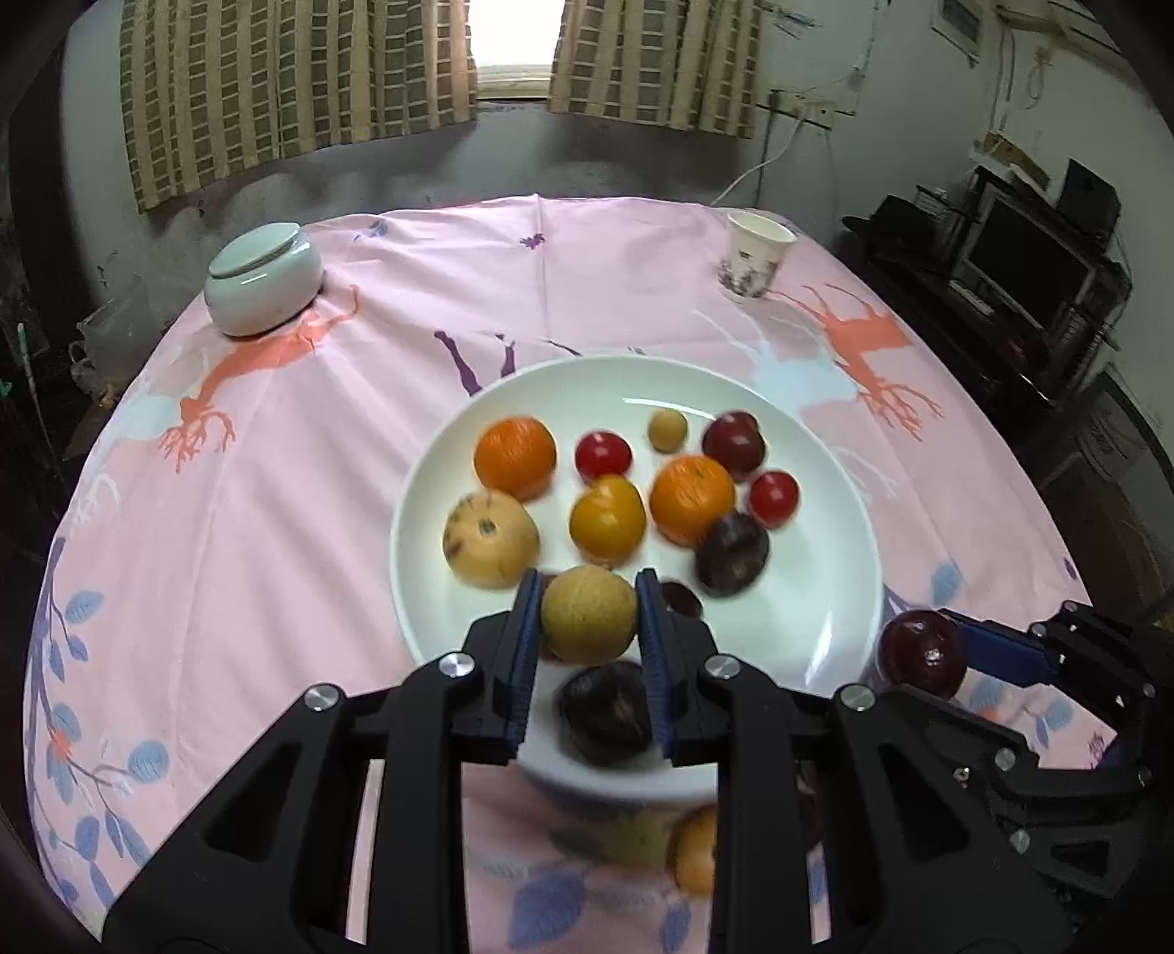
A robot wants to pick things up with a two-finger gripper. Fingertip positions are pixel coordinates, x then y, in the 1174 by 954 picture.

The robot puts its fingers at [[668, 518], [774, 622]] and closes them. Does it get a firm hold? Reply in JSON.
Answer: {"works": false, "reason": "blocked"}

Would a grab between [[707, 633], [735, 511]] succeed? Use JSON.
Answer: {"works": false, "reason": "blocked"}

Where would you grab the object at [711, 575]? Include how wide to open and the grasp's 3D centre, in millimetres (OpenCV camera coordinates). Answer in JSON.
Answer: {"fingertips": [[654, 561], [785, 565]], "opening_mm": 73, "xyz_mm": [70, 51, 221]}

